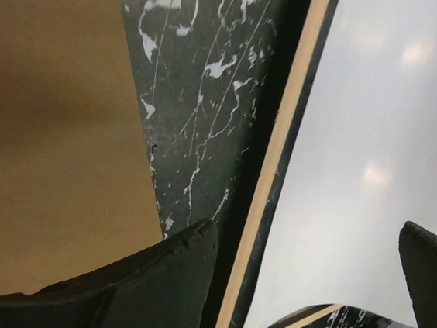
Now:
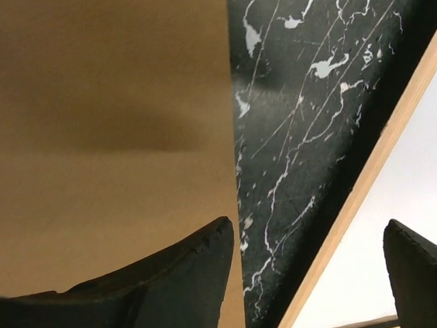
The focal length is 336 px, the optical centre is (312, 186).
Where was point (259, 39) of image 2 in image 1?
[155, 45]
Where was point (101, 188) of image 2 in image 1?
[8, 204]
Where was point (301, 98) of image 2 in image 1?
[201, 97]
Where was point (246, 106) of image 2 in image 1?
[152, 108]
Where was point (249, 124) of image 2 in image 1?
[156, 125]
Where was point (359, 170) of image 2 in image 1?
[262, 156]
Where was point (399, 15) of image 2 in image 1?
[272, 22]
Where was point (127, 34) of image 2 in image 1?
[25, 43]
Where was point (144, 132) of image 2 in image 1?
[52, 140]
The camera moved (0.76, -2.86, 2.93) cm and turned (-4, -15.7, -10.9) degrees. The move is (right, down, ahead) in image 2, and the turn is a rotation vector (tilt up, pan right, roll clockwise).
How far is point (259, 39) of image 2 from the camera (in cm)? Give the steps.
Same point in image 1: (155, 45)
Lens distortion: small
Corrected for the turn = (155, 45) rotated by (4, 15.7, 10.9) degrees = (282, 10)
Shift in y = 10 - 39 = -29 px
Pixels from centre = 10 - 186 = -176 px
Depth = (focal length × move down - pixels from centre × move ahead) / shift = (336 × (-2.86) - (-176) × 2.93) / (-29) = (-960.96 - (-515.68)) / (-29) = -445.28 / (-29) = 15.4 cm
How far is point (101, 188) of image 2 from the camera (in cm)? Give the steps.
Same point in image 1: (8, 204)
Lens distortion: too large to triangulate
Depth by eye ≈ 16.5 cm
